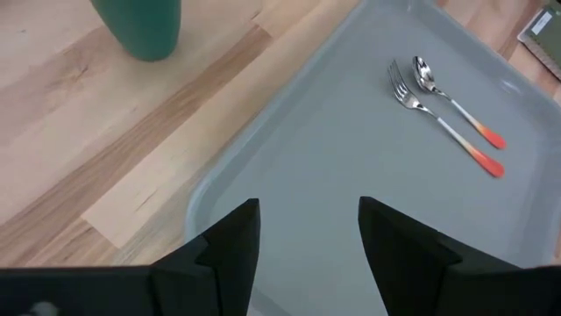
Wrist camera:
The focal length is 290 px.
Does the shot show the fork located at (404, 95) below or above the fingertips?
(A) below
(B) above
(B)
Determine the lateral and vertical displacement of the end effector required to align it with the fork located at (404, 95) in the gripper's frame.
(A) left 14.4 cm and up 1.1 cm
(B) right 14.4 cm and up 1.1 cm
(B)
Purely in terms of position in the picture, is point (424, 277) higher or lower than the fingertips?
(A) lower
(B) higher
(A)
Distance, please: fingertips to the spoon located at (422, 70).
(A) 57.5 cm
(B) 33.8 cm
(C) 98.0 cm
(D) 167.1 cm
(B)
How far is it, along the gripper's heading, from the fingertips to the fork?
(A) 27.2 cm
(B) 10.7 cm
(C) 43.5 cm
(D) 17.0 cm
(A)
